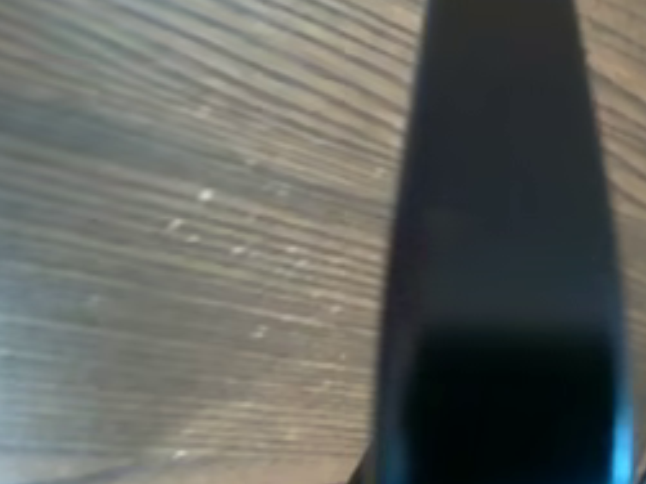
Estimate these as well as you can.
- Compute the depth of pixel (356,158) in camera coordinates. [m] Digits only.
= 0.244
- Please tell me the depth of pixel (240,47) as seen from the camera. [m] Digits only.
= 0.214
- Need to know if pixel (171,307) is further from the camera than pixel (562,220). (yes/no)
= yes
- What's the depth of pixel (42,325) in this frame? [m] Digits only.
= 0.220
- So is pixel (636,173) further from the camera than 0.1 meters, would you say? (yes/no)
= yes
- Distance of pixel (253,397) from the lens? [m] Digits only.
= 0.261
